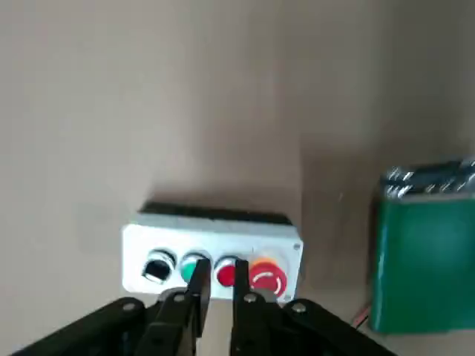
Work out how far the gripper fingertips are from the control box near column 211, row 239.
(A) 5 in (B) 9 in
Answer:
(A)
